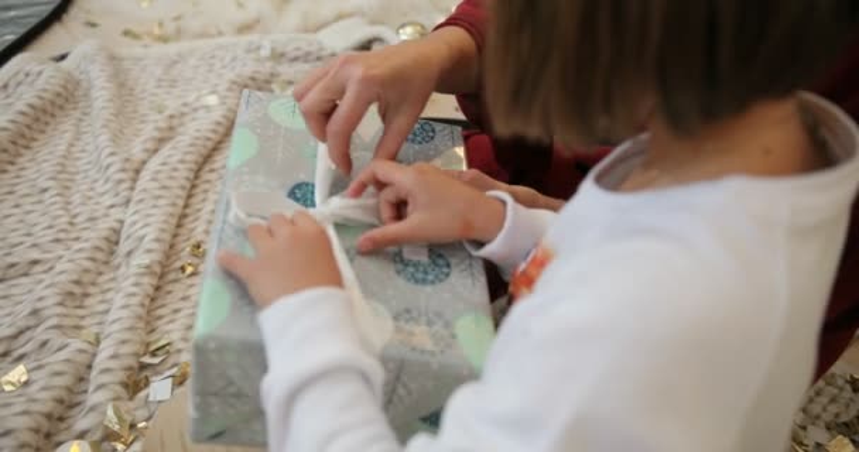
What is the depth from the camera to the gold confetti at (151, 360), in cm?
66.9
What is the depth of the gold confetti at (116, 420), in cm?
61.1
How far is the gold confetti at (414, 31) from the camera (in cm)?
113.3
